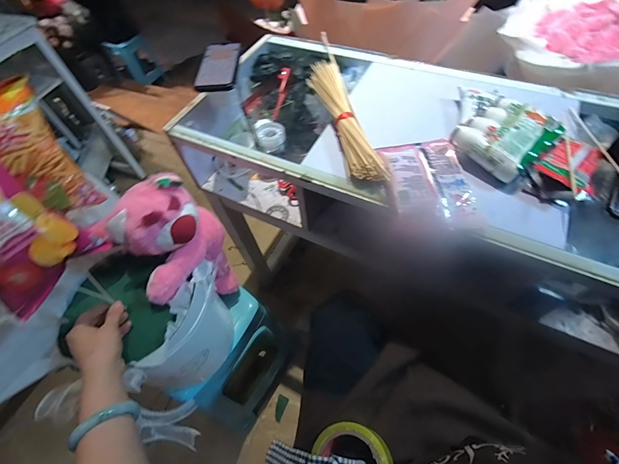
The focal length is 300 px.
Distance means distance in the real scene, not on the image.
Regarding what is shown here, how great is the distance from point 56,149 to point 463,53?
1136mm

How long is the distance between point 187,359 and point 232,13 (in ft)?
4.609

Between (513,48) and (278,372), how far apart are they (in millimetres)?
1152

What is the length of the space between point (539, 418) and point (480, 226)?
103.9 centimetres

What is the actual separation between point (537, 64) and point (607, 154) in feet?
1.221

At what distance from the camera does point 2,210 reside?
1.052 feet

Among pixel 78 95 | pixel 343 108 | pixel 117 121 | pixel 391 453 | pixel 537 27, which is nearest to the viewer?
pixel 391 453

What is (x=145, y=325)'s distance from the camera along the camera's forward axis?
0.482 meters

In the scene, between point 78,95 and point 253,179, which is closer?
point 253,179

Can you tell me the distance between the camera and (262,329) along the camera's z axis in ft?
2.585

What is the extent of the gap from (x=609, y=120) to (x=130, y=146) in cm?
188.6

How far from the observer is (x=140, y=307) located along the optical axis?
0.499m

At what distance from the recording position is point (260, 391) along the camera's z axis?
97.3cm

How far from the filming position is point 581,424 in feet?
3.129

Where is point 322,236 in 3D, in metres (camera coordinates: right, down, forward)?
(0.027, 0.010, 0.639)

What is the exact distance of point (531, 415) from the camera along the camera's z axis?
1.027 meters

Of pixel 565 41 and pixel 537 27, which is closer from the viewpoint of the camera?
pixel 565 41

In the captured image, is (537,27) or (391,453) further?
(537,27)

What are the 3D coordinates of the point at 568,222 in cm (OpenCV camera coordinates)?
(35.8, -1.3, 41.3)

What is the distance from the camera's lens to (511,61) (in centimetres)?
77.1

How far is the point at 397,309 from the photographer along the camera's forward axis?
4.136 ft

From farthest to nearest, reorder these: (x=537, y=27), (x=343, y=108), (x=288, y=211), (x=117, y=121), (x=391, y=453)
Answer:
1. (x=117, y=121)
2. (x=537, y=27)
3. (x=288, y=211)
4. (x=343, y=108)
5. (x=391, y=453)

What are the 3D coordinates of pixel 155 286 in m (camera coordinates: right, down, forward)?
(-0.244, 0.086, 0.476)
